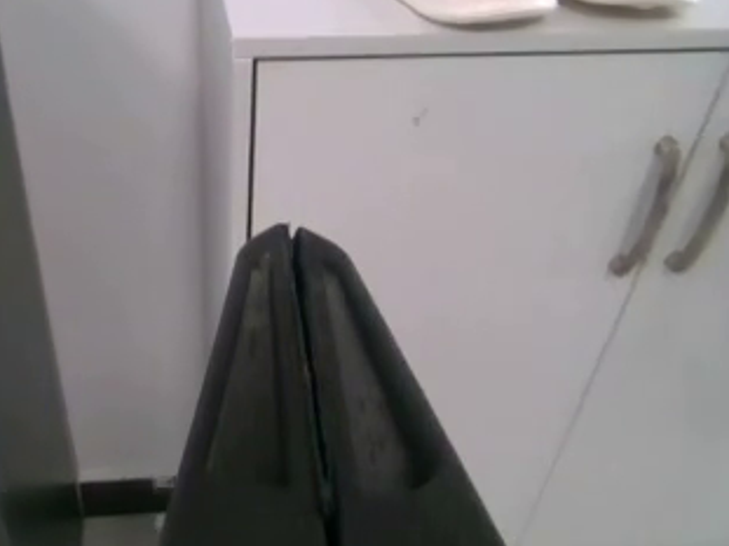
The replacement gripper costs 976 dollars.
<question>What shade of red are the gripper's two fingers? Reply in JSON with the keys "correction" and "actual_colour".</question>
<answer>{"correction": "The gripper's fingers are not red.", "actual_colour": "black"}</answer>
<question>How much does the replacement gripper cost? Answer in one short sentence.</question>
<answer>The replacement gripper costs 976 dollars.</answer>
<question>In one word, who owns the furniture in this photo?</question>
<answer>Unknown</answer>
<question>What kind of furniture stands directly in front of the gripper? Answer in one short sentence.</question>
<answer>A white cabinet with doors stands in front of the gripper.</answer>
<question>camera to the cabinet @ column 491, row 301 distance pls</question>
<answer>Estimated at 53.5 cm.</answer>
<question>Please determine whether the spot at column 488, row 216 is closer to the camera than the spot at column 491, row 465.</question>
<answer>yes</answer>
